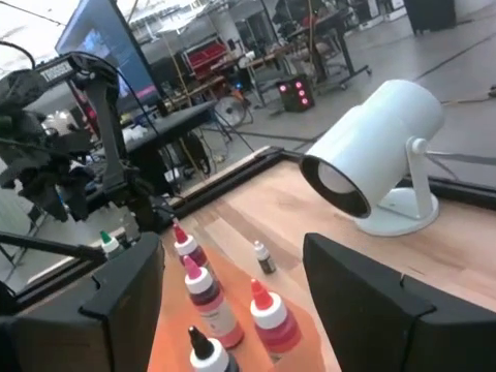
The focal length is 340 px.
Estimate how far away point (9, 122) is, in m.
0.52
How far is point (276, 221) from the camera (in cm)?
59.3
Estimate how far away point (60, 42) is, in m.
1.46
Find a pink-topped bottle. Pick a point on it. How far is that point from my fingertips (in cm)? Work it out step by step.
Where the fingertips would meet: at (235, 245), depth ≈ 10.9 cm
Pink-topped bottle: at (276, 324), depth ≈ 26.8 cm
Forward = object depth − fingertip depth = 26.8 − 10.9 = 15.9 cm
Right of the fingertips ≈ 4.9 cm
Down from the fingertips ≈ 9.1 cm
Straight-line distance = √(forward² + right² + down²) = √(15.9² + 4.9² + 9.1²) = 19.0 cm
